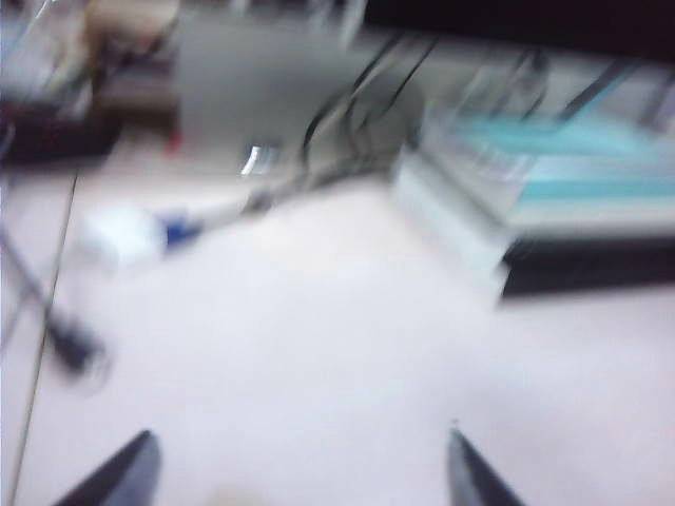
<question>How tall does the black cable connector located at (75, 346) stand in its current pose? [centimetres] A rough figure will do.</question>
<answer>Its top is 2 centimetres up.</answer>
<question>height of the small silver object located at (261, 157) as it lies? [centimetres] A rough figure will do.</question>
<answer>It stands 2 centimetres high.</answer>
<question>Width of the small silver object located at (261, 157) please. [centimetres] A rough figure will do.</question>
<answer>4 centimetres</answer>
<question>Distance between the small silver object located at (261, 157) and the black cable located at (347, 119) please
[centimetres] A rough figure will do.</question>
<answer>Straight line: 10 centimetres.</answer>
